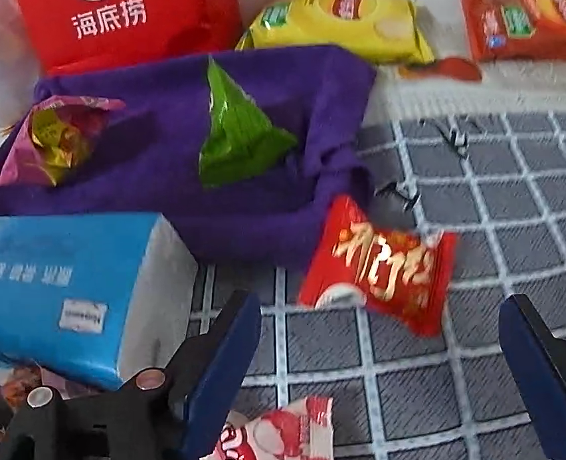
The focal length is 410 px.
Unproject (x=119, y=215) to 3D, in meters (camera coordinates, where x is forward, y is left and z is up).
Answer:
(0.204, 0.086, 0.006)

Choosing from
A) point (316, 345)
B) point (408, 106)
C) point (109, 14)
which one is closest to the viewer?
point (316, 345)

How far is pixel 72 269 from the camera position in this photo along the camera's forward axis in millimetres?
184

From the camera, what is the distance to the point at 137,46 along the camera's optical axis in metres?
0.37

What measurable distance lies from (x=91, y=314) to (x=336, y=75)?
248 millimetres

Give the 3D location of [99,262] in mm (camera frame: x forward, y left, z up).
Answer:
(184, 89, -17)

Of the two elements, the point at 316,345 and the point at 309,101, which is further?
the point at 309,101

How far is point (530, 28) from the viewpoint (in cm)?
32.3

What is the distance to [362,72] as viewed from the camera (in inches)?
12.48

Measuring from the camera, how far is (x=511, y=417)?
0.499 feet

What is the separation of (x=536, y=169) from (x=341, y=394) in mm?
198

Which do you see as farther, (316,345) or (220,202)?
(220,202)

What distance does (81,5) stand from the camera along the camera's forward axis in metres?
0.34

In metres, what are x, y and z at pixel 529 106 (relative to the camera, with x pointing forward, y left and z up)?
(0.291, -0.206, 0.105)

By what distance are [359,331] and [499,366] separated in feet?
0.24

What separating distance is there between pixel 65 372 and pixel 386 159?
0.23 m

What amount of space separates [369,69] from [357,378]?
25.6 cm

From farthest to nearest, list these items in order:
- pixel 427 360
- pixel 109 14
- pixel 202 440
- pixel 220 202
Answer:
pixel 109 14 → pixel 220 202 → pixel 427 360 → pixel 202 440

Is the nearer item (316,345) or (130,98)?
(316,345)

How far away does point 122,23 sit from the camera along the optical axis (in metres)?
0.35

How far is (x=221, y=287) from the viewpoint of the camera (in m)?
0.23

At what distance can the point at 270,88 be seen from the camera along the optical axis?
0.34 m

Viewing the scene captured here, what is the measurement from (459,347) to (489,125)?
0.18 m
